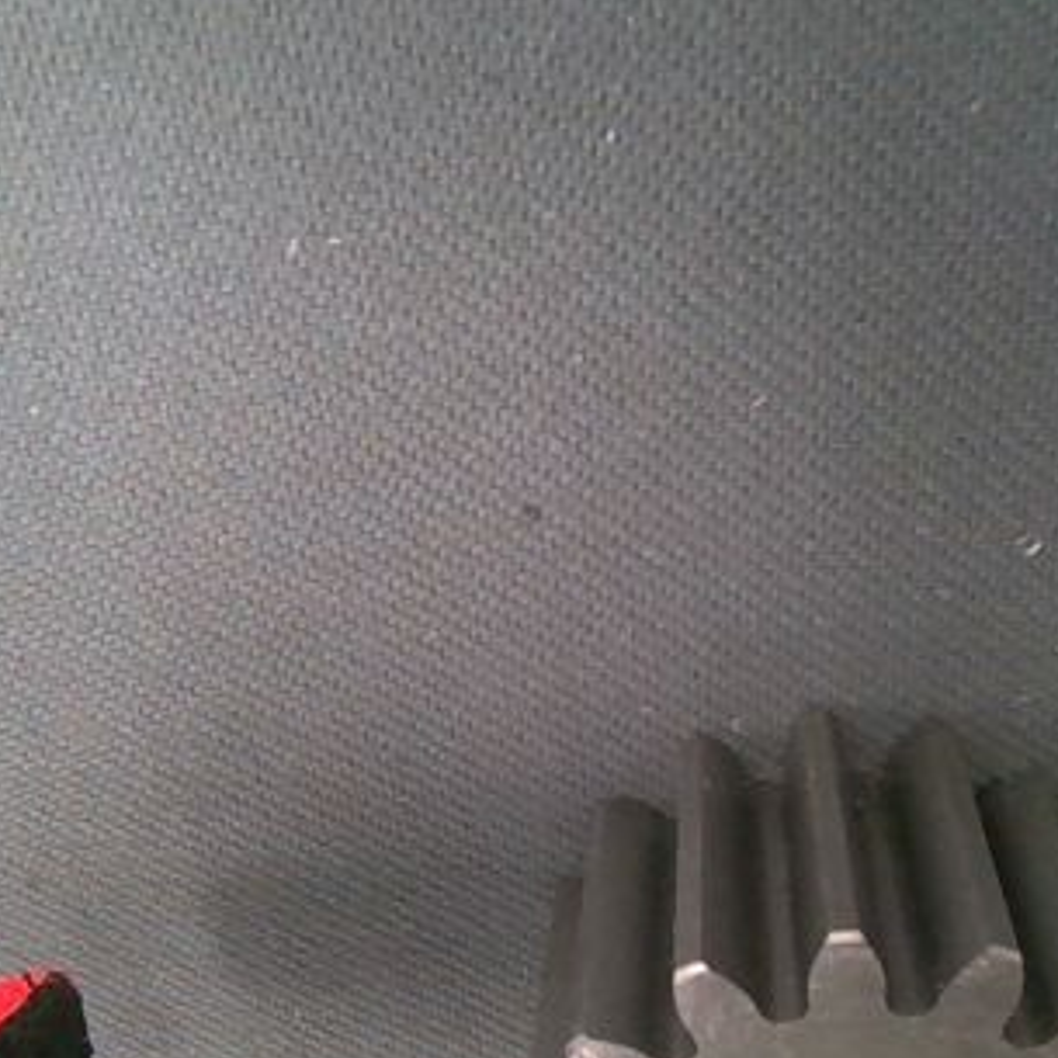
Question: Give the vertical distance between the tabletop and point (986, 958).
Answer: 2.4cm.

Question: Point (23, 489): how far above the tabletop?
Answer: 0.0cm.

